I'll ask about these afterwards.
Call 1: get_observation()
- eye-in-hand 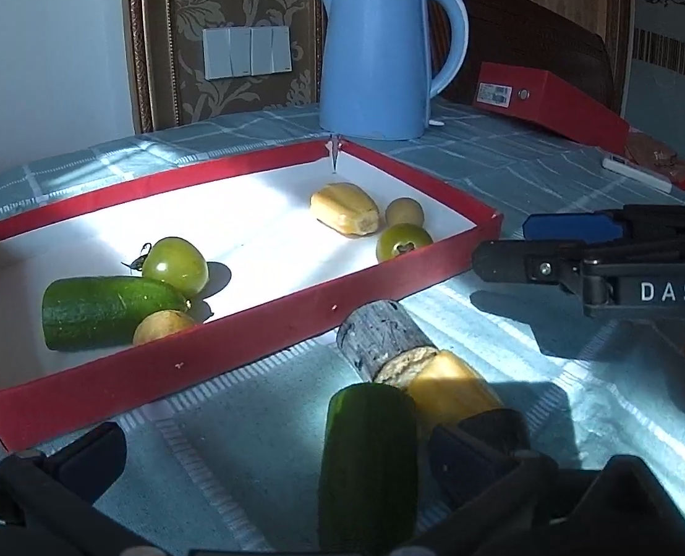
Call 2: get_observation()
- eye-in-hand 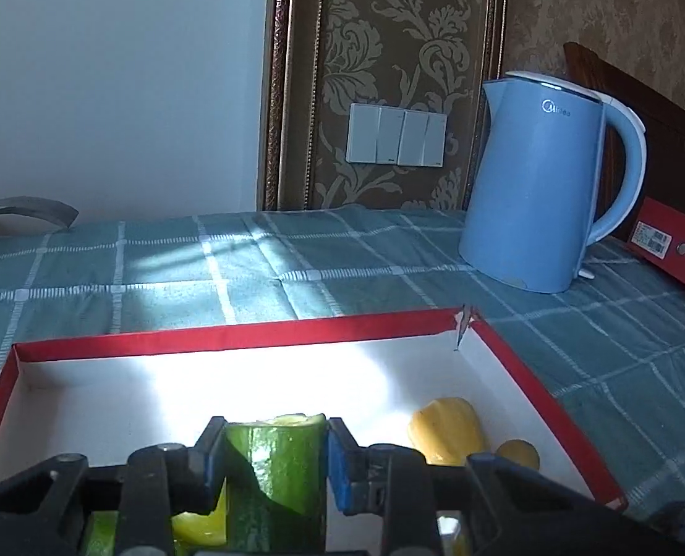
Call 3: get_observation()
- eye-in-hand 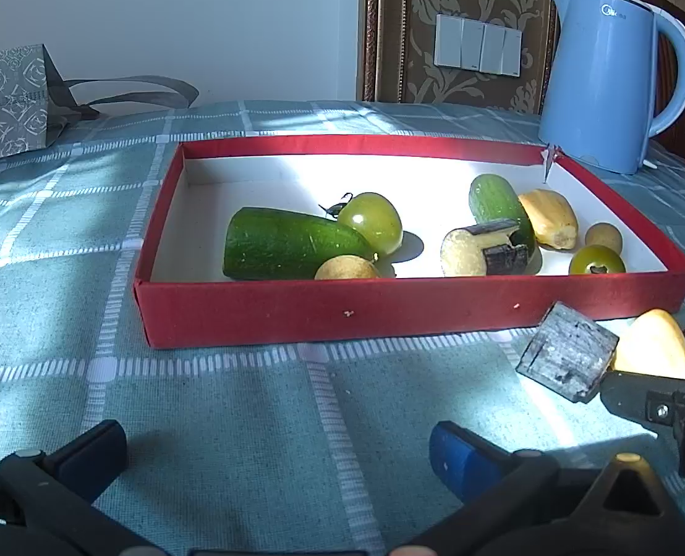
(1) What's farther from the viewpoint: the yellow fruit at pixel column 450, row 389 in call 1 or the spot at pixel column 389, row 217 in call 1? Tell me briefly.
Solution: I'd go with the spot at pixel column 389, row 217 in call 1.
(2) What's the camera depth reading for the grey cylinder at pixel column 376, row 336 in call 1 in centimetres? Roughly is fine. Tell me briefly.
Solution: Roughly 19 cm.
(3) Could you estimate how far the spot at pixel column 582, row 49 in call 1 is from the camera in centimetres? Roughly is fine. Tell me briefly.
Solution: Somewhere near 174 cm.
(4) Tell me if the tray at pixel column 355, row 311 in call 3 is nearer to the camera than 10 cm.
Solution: No.
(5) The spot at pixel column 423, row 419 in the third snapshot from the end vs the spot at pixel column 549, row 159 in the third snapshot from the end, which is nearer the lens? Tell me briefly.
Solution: The spot at pixel column 423, row 419 in the third snapshot from the end.
